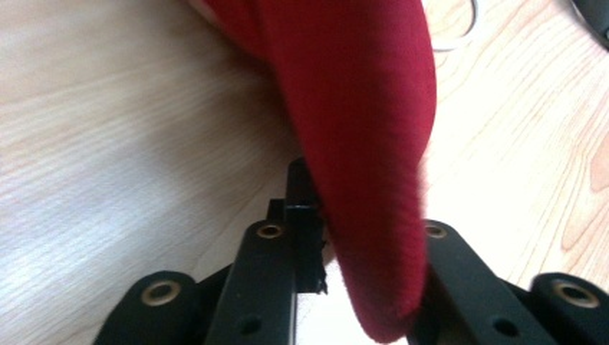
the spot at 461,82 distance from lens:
20.6cm
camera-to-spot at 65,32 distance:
14.3cm
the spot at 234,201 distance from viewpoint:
13.4cm
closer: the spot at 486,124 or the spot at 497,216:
the spot at 497,216
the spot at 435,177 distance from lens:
16.9cm
